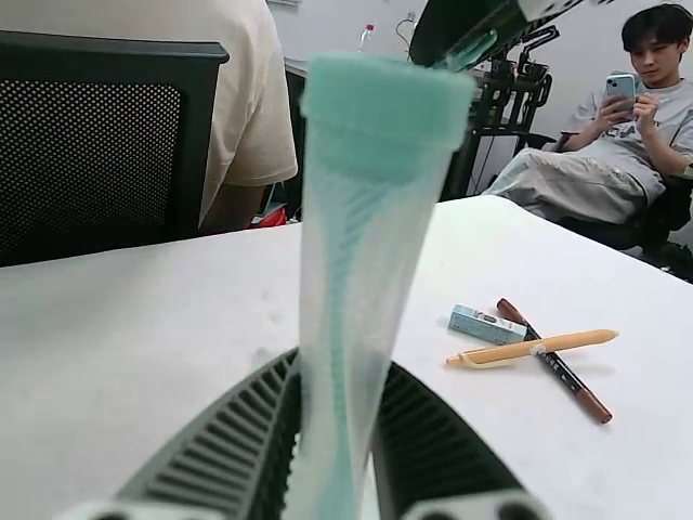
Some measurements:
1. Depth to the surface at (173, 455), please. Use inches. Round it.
4
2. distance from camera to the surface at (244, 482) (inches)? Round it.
4
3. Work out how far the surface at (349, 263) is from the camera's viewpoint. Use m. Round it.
0.11
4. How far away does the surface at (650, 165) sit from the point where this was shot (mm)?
1583
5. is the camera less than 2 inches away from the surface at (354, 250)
no
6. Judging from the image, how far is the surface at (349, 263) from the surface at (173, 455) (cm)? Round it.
5
